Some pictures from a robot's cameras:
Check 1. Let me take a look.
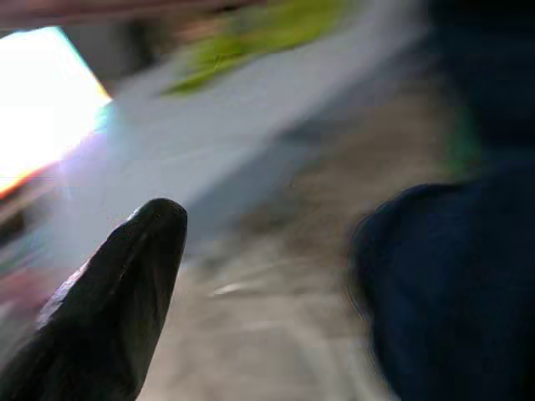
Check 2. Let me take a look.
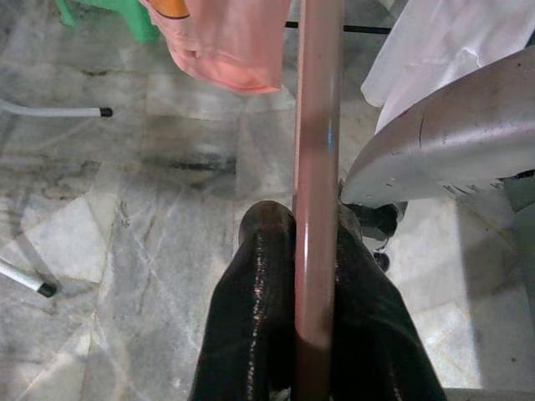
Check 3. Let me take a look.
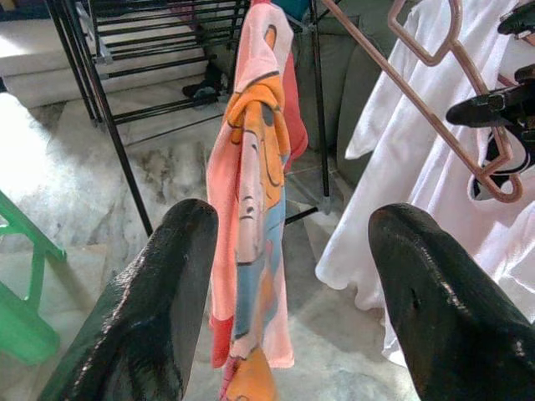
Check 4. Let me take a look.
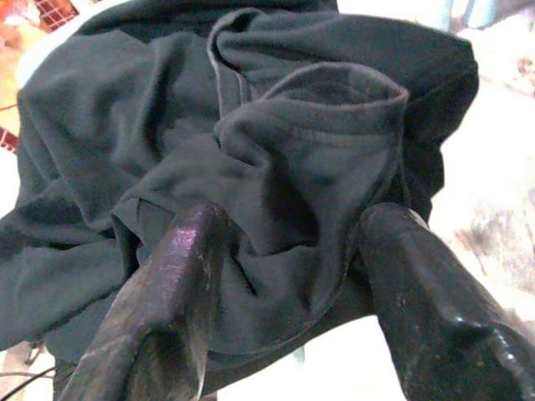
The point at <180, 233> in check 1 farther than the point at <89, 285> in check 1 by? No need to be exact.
4cm
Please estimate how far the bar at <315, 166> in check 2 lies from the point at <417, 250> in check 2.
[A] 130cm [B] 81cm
[B]
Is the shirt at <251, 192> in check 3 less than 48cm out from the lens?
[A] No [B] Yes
[B]
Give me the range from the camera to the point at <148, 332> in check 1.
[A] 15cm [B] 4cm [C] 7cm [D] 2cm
[C]
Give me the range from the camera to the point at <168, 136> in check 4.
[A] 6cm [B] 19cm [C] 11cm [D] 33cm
[B]
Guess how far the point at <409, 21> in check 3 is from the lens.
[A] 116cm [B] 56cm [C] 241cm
[B]
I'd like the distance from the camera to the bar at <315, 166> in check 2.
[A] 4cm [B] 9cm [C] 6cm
[C]
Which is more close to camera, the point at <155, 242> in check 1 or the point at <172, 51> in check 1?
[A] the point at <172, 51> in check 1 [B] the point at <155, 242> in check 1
[B]
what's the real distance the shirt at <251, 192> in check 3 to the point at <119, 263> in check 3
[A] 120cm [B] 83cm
[B]
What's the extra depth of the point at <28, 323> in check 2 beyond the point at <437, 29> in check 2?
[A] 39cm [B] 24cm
[B]
